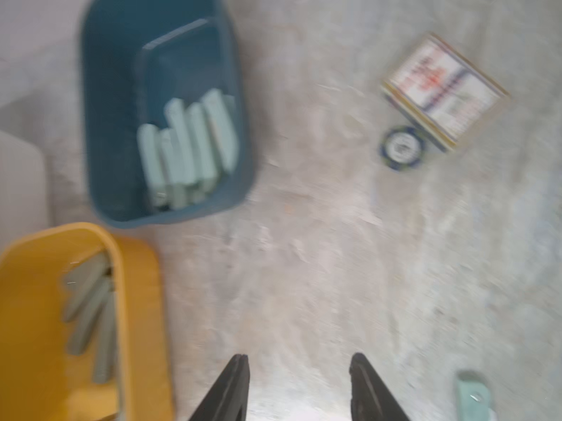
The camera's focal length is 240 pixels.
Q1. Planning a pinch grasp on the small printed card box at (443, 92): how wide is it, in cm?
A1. Roughly 8.9 centimetres

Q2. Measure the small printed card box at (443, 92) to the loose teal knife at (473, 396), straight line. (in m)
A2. Roughly 0.247 metres

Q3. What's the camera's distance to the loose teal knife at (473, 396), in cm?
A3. Roughly 20.2 centimetres

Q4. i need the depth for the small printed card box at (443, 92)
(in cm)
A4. Roughly 21.8 centimetres

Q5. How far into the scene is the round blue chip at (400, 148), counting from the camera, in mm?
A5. Roughly 234 millimetres

